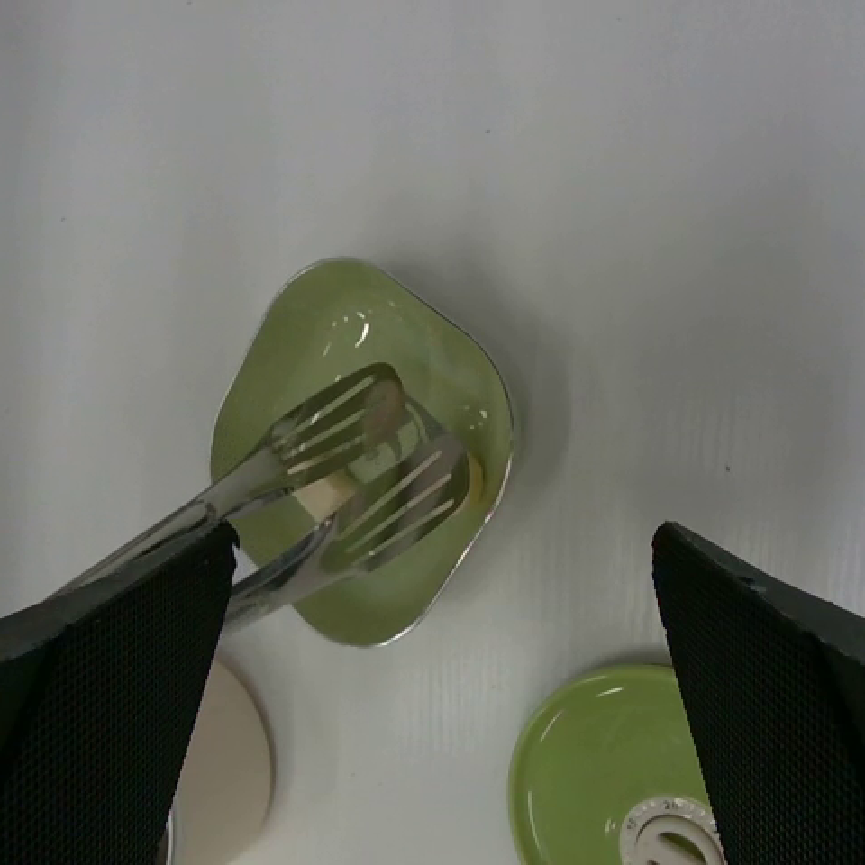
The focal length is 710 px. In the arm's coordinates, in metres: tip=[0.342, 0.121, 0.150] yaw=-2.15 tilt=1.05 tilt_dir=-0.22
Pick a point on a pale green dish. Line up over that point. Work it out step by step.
Pale green dish: at (341, 316)
Going straight down, the gripper lands at: (631, 515)
Offset right in the picture ≈ -0.125 m
Offset up in the picture ≈ 0.087 m
Picture right, in the arm's axes = (cos(yaw), sin(yaw)) = (cos(-2.15), sin(-2.15)) = (-0.547, -0.837)
Picture up, in the arm's axes = (-sin(yaw), cos(yaw)) = (0.837, -0.547)
Move = offset right · picture right + offset up · picture up = -0.125 · (-0.547, -0.837) + 0.087 · (0.837, -0.547) = (0.141, 0.057) m
New position = tip + move = (0.342, 0.121) + (0.141, 0.057) = (0.483, 0.178) m
Length of the move = √(0.141² + 0.057²) = 0.152 m
Lined up to begin with (within 0.02 m)? 0.152 ≥ 0.02, so no
